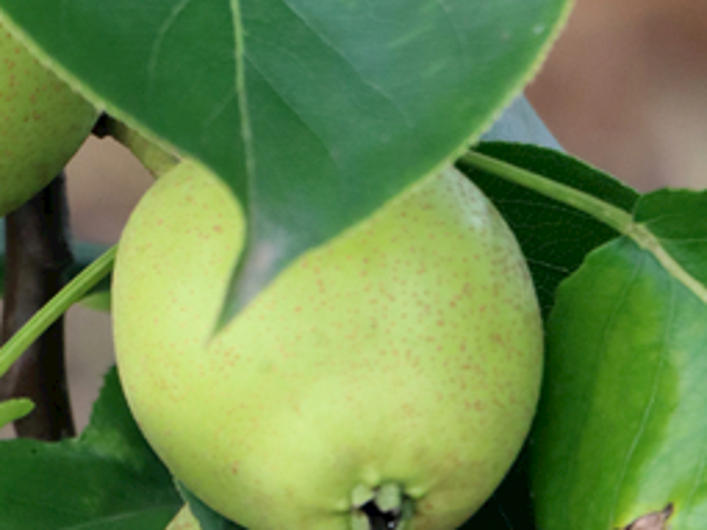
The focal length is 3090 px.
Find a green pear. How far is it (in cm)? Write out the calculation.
Location: (328, 362)
Edges: (120, 326), (533, 400)
Size in pixels = √((533 - 120)² + (400 - 326)²) = 420 px
Physical size ≈ 4.6 cm
Distance = focal length · physical size / size in pixels = 3090 · 4.6 / 420 = 33.8 cm
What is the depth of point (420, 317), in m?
0.34
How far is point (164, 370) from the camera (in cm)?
33.8
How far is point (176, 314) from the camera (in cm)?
33.5
